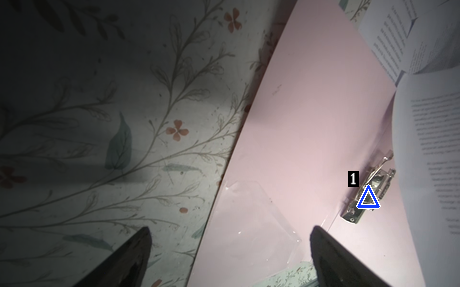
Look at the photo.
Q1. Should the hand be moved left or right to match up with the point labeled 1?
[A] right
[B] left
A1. [A] right

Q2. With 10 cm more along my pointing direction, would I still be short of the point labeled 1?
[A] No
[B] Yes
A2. [B] Yes

